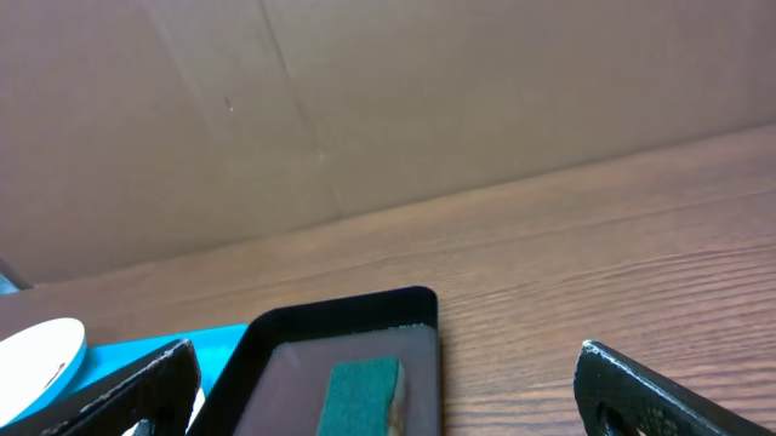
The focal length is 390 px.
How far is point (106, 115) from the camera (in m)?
0.609
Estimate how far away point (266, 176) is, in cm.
63.8
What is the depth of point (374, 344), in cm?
36.5
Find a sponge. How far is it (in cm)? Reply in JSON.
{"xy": [361, 394], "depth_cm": 28.3}
